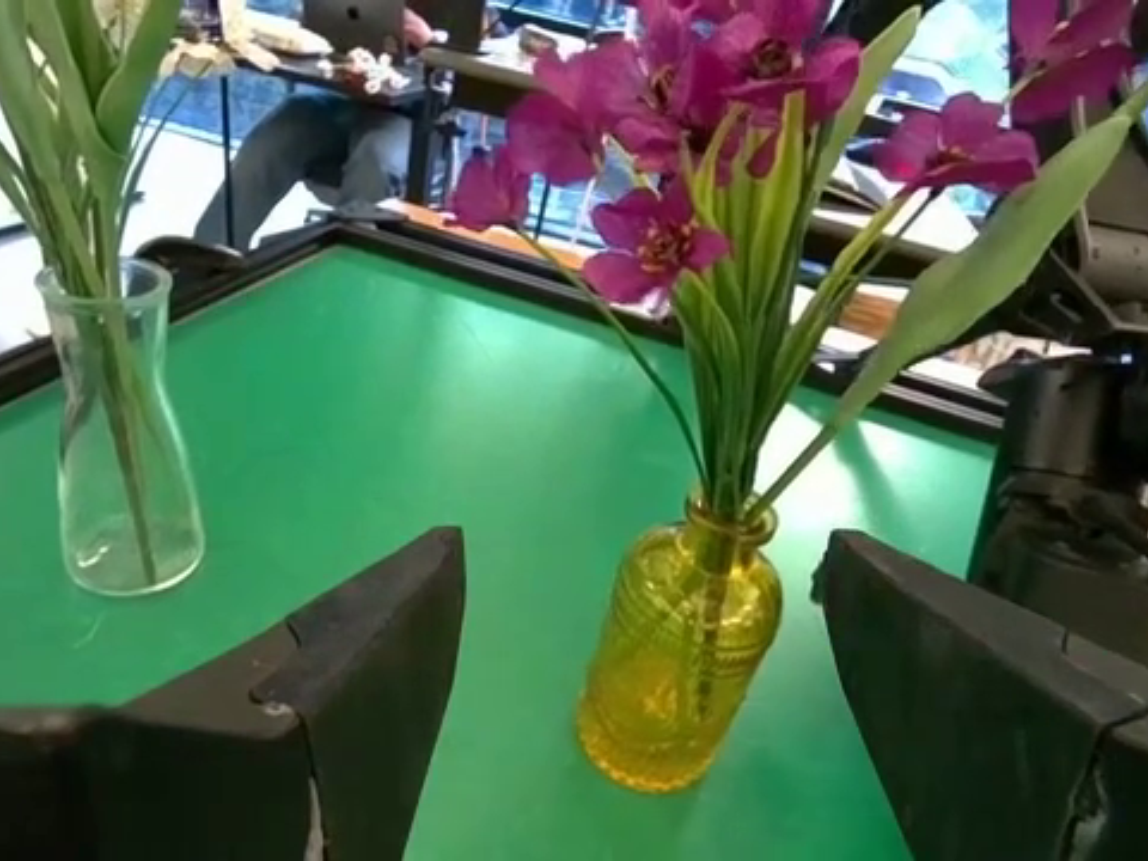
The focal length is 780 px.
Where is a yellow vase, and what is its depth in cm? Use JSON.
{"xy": [692, 618], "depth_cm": 26.8}
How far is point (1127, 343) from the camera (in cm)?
30.4
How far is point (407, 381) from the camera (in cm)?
56.1
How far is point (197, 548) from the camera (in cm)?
36.1
